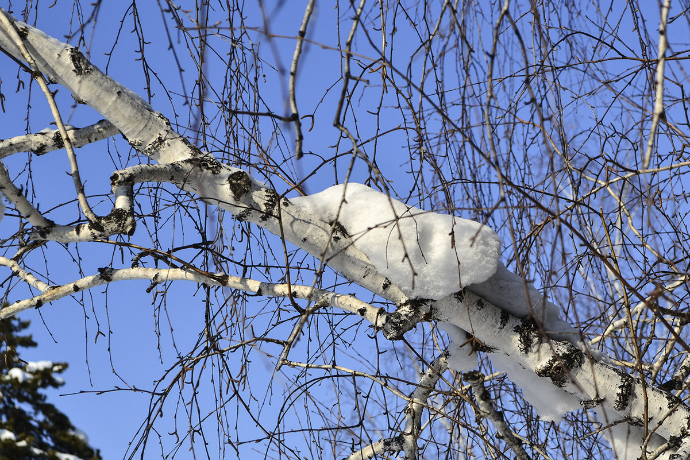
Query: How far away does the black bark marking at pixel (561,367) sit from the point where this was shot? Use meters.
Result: 1.70
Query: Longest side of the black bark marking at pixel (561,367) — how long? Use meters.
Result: 0.10
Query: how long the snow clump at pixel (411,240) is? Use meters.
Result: 0.44
